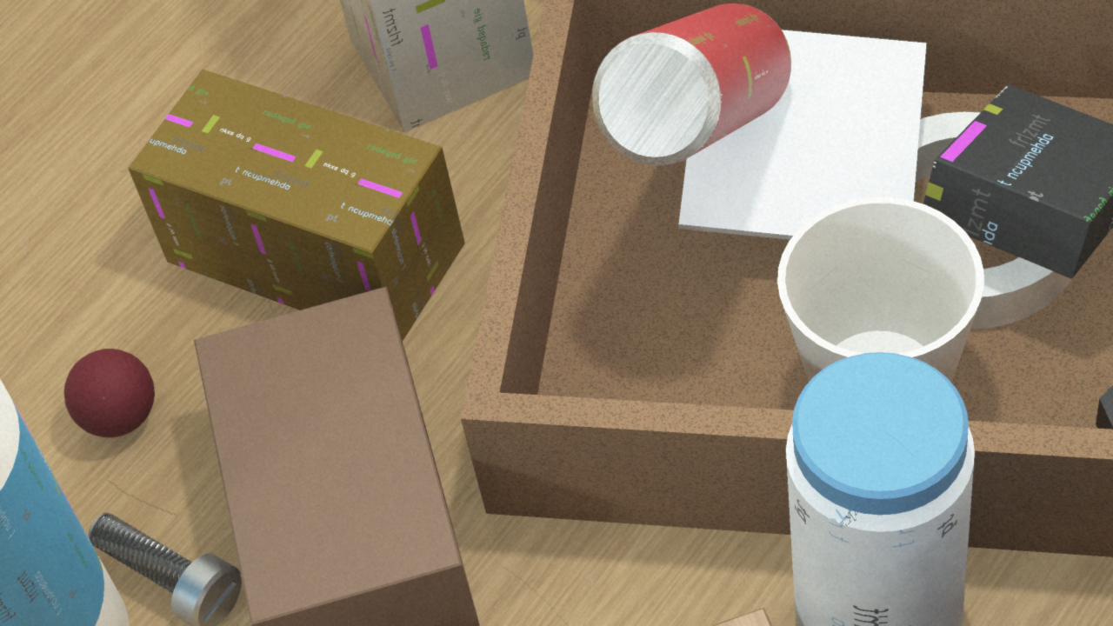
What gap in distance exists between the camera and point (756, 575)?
37.08 inches

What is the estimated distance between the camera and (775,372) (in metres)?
0.996

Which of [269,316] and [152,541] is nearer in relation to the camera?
[152,541]

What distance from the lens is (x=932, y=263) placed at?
37.63 inches

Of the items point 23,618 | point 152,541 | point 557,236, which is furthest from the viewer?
point 557,236

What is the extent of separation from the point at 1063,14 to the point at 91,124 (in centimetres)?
47.8

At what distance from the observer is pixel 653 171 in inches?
42.16

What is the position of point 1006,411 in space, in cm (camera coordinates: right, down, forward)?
(19.3, 4.2, 97.1)

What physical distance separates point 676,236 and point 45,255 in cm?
30.4

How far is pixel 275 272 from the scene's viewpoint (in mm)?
1031

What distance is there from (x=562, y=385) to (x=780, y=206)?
0.412 feet

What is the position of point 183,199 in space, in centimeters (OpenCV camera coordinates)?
(-16.8, -5.1, 101.7)

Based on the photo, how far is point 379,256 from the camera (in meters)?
0.982

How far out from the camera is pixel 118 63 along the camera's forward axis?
3.793 feet

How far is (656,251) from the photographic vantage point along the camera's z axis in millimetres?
1043

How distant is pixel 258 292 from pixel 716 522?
0.250 meters

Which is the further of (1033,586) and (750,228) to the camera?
(750,228)
